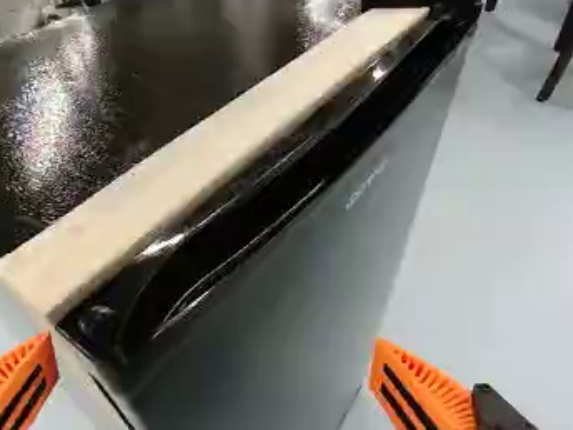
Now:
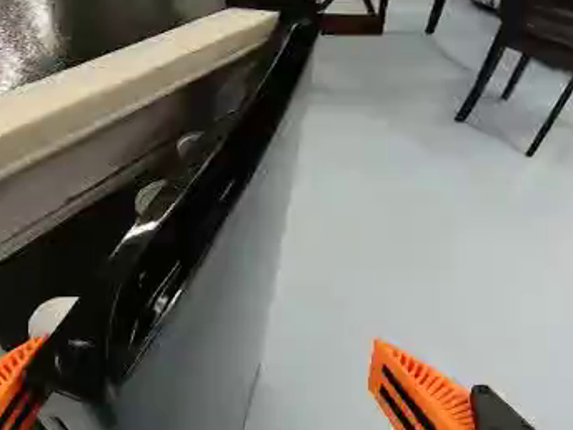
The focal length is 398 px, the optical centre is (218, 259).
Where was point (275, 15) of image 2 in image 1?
[424, 12]
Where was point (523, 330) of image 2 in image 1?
out of view
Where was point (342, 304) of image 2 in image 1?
[442, 313]
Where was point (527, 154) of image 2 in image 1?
out of view
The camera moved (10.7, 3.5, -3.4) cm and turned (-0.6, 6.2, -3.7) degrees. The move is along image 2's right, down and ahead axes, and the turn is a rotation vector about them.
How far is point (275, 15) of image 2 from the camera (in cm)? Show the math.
Match in image 1: (424, 12)
Lens distortion: small
Without the rotation = (424, 12) rotated by (0.6, -6.2, 3.7) degrees = (388, 31)
Parallax in x = 388 - 275 = 113 px
Pixels from centre = 388 - 218 = 170 px
Depth = (focal length · move right - pixels from centre · move ahead) / parallax = (398 · 10.7 - 170 · (-3.4)) / 113 = (4258.6 - (-578)) / 113 = 4836.6 / 113 = 42.8 cm
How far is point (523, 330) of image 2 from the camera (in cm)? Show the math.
Match in image 1: out of view, so can't triangulate
Depth ≈ 107.7 cm
